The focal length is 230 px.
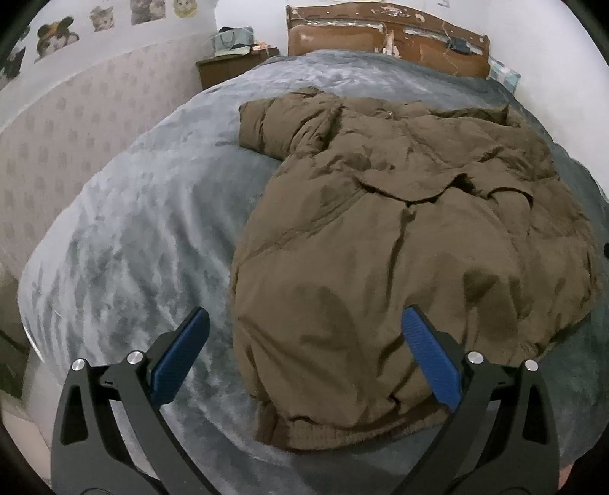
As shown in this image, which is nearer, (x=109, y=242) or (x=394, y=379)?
(x=394, y=379)

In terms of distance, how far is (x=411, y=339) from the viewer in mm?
96

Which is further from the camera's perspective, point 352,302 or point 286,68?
point 286,68

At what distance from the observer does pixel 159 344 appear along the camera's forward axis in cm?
7.4

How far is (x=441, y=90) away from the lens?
0.490m

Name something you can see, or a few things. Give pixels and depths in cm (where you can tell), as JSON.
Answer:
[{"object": "nightstand", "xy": [232, 65], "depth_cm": 133.8}, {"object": "wooden headboard", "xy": [385, 38]}, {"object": "bed", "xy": [126, 229], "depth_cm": 22.3}, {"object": "brown padded jacket", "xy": [400, 259], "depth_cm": 14.0}]

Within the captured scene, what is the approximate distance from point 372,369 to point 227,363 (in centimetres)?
11.4

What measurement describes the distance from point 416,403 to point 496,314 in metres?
0.078

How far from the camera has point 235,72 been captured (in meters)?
1.392

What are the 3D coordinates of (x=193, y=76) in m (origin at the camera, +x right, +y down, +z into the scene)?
(-0.943, -1.445, 1.438)

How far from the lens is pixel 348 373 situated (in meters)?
0.113

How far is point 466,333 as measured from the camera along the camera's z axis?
0.372ft

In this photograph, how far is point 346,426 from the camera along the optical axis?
0.333 ft

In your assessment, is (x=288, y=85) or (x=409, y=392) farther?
(x=288, y=85)

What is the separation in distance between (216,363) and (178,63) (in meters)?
2.083

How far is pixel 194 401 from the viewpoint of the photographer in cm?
14.3

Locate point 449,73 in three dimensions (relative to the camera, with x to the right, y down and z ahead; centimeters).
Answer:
(86.5, -104.5, 91.7)

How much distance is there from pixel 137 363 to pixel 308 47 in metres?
1.709
